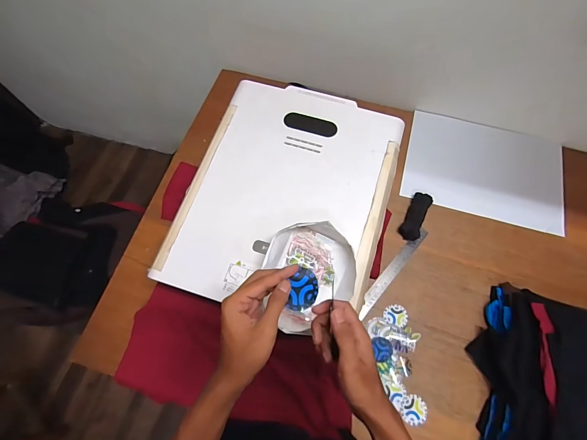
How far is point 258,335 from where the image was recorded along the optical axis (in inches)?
13.67

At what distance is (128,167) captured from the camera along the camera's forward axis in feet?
5.991

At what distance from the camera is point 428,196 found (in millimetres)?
795

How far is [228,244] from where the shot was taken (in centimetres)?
61.1

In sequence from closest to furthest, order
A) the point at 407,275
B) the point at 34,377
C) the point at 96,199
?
the point at 407,275, the point at 34,377, the point at 96,199

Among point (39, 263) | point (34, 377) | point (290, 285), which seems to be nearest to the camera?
point (290, 285)

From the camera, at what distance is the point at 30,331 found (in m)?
1.427

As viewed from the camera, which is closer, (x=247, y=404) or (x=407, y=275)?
(x=247, y=404)

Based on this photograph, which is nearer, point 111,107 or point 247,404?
point 247,404

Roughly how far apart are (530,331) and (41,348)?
1.833 metres

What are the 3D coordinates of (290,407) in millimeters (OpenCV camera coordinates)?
(-6, 401, 660)

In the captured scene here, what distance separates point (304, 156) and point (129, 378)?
0.613 meters

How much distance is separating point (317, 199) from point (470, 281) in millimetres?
425

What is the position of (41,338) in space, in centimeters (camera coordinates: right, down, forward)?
(-116.0, 54.8, 142.5)

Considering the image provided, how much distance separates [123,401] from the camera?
1319 millimetres

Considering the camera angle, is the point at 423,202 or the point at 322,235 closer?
the point at 322,235

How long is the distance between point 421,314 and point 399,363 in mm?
123

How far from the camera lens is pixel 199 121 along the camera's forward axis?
0.931m

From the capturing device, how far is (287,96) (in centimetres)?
73.0

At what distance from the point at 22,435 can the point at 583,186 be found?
7.349 feet

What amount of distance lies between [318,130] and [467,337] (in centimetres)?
57.7

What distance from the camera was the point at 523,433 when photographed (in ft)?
1.842

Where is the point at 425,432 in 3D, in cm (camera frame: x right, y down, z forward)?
(27.0, 43.5, 63.4)
